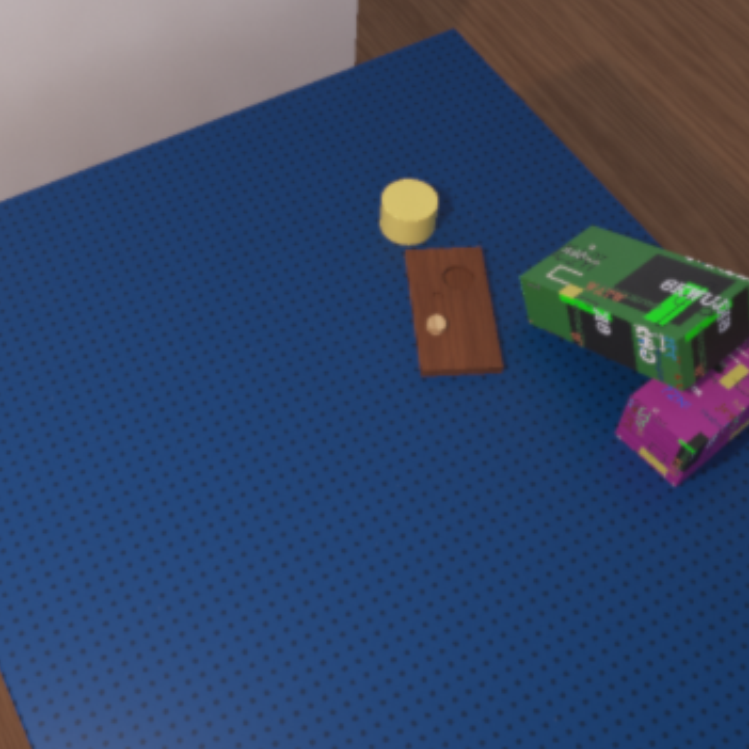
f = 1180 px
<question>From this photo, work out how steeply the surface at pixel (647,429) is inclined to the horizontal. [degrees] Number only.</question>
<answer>89</answer>
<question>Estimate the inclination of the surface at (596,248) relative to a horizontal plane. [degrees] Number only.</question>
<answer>25</answer>
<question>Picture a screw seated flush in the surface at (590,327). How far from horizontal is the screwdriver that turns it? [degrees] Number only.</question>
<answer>0</answer>
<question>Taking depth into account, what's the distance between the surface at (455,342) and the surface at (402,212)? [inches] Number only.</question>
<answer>5</answer>
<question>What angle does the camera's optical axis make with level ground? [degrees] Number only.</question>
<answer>56</answer>
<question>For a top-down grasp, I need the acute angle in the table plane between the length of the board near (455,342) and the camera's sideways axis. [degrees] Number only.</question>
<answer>85</answer>
